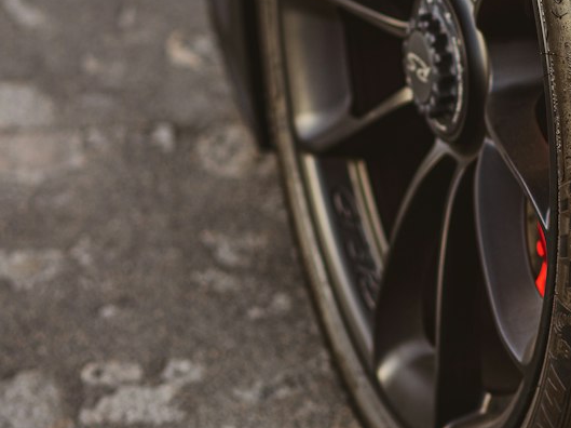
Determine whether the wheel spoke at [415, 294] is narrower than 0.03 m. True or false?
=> false
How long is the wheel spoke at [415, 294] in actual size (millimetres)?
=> 214 mm
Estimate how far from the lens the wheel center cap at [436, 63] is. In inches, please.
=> 68.9 in
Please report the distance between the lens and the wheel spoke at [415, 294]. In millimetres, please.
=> 1891 mm
